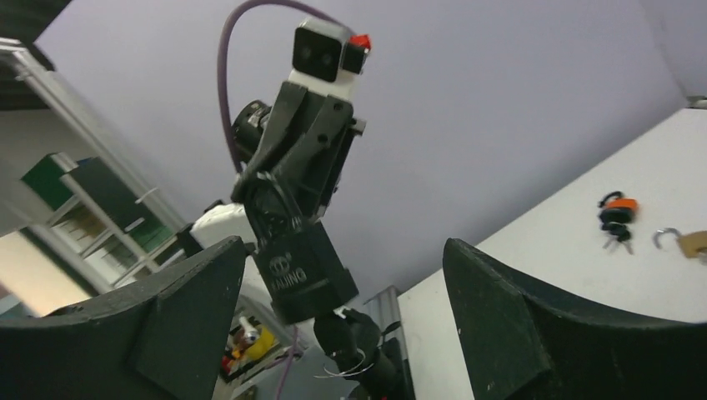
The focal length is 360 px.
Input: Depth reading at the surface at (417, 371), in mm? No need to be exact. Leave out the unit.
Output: 612
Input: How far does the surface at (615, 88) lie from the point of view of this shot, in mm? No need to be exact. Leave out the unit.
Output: 745
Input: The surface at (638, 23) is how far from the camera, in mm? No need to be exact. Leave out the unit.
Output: 708
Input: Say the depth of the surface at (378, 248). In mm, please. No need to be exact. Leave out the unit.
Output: 860
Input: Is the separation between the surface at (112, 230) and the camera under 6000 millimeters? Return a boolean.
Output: True
